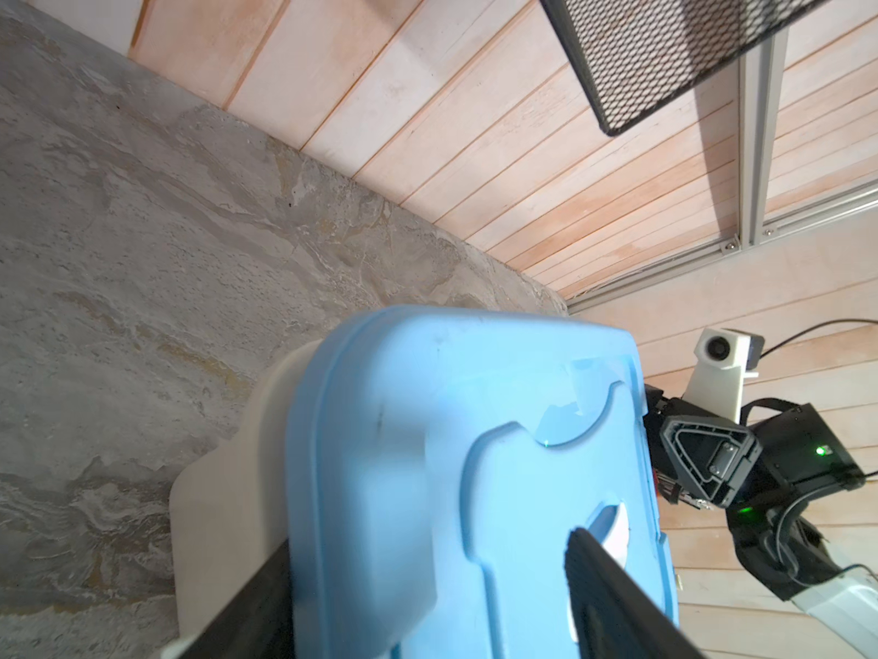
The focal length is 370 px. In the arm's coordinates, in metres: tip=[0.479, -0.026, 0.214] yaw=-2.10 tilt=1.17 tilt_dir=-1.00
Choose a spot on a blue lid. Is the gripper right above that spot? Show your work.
Blue lid: at (467, 445)
Spot straight below the gripper: (433, 553)
Offset right in the picture ≈ 0.012 m
Offset up in the picture ≈ 0.027 m
Picture right, in the arm's axes = (cos(yaw), sin(yaw)) = (cos(-2.10), sin(-2.10)) = (-0.505, -0.863)
Picture up, in the arm's axes = (-sin(yaw), cos(yaw)) = (0.863, -0.505)
Move = offset right · picture right + offset up · picture up = 0.012 · (-0.505, -0.863) + 0.027 · (0.863, -0.505) = (0.017, -0.024) m
New position = tip + move = (0.479, -0.026) + (0.017, -0.024) = (0.496, -0.050) m
Distance to move = √(0.017² + (-0.024)²) = 0.029 m
Lined up (within 0.02 m)? 0.029 ≥ 0.02, so no
